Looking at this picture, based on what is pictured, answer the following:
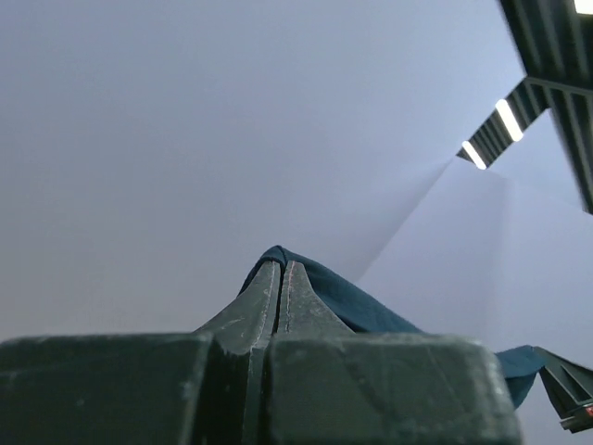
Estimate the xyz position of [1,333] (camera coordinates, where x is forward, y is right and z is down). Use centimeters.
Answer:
(68.5, -56.8, 20.1)

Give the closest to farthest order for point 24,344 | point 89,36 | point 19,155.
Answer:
1. point 24,344
2. point 89,36
3. point 19,155

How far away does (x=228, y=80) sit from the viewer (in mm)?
627

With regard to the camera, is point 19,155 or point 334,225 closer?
point 19,155

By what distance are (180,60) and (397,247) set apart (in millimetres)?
794

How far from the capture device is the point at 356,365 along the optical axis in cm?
3.2

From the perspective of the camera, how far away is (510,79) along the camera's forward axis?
95.9cm

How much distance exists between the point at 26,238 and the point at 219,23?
1.605 feet

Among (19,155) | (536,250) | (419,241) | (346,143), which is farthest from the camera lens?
(419,241)

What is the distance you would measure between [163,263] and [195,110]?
0.332 meters

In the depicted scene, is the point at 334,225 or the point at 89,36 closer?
the point at 89,36

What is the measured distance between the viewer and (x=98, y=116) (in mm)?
568

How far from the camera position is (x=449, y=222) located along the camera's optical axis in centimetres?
103.3

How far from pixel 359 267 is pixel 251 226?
16.07 inches

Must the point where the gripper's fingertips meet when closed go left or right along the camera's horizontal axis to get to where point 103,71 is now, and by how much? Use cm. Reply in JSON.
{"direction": "left", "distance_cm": 28.8}

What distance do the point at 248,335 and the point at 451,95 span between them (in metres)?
0.972

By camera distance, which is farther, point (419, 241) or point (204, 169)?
point (419, 241)

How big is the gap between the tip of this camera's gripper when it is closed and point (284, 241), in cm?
74.6

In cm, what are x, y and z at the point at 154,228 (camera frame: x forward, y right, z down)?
(71.8, -28.8, 0.2)

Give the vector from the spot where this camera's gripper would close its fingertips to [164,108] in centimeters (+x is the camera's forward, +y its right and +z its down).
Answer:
(45.5, -22.0, -21.7)

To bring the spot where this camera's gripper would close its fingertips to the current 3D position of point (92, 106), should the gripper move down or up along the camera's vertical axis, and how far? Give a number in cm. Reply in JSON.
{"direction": "up", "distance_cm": 20.5}

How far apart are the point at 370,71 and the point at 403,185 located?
347mm

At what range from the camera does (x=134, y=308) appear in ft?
2.613

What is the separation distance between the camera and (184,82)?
0.598 metres

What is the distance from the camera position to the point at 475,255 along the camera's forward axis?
0.961 m

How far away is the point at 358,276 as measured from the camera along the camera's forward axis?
1111mm

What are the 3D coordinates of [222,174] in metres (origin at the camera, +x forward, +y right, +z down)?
(0.721, -0.152, -0.105)
